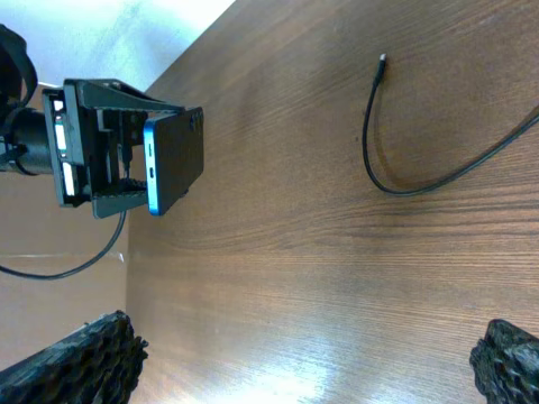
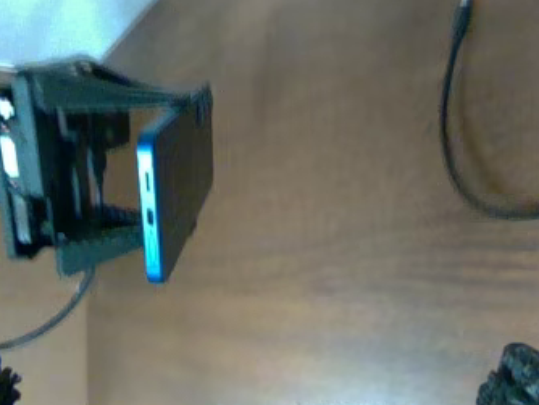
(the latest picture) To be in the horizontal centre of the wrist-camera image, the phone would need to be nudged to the right.
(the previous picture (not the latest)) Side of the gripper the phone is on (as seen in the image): left
